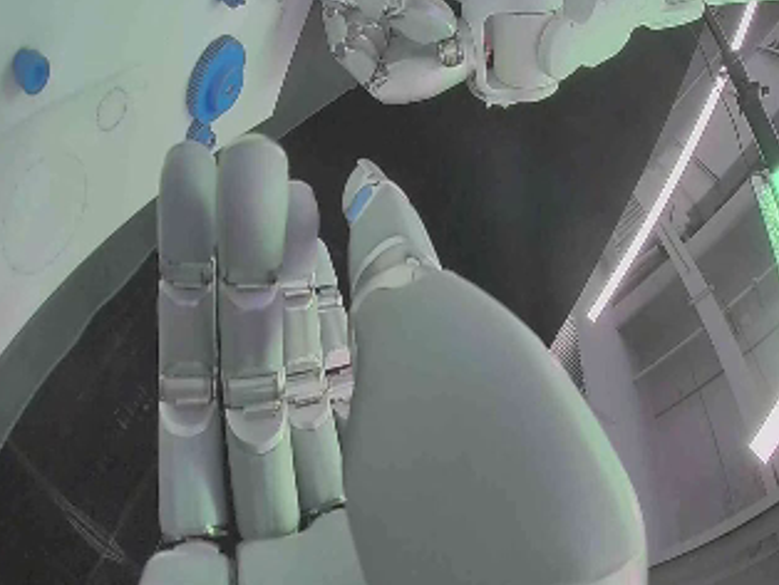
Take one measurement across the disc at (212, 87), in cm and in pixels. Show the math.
True span ≈ 6.0 cm
Edge pixels: (196, 120), (236, 41)
Apparent span = sqrt((236 - 196)^2 + (120 - 41)^2) = 89 px
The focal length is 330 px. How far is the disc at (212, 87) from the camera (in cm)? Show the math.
Distance = focal length * true span / apparent span = 330 * 6.0 / 89 = 22.2 cm
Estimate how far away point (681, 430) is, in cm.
200.4
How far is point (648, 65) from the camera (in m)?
1.029
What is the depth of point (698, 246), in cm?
218.4
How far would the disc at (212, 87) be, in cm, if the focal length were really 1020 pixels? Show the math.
Distance = focal length * true span / apparent span = 1020 * 6.0 / 89 = 68.8 cm
